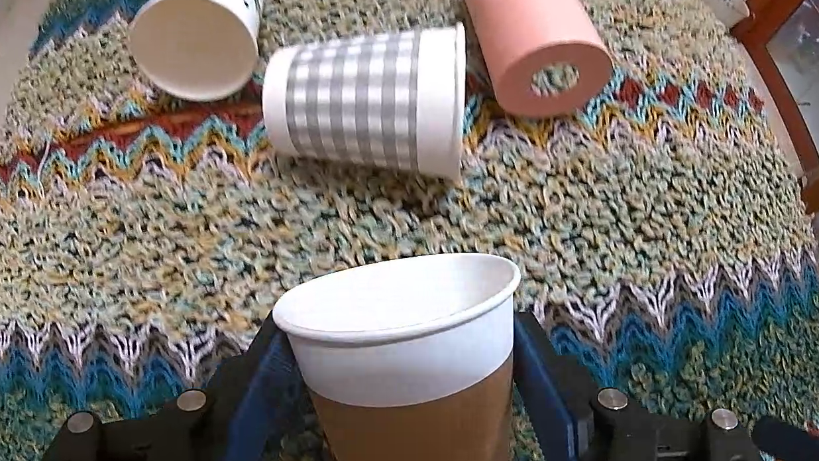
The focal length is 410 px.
In a left-right flipped copy of this picture, which side would the pink cup @ (531, 24) be on relative to the white patterned cup @ (369, 99), left or right? left
To set a sponge in the same half of the image as the part of the knitted zigzag cloth @ (144, 227), should the robot put it in the right or left half? left
If the camera swivels sideways, in which direction, left or right, does the knitted zigzag cloth @ (144, 227) get centred before it is lost? left
Is it untrue that the white patterned cup @ (369, 99) is not left of the pink cup @ (531, 24)? yes
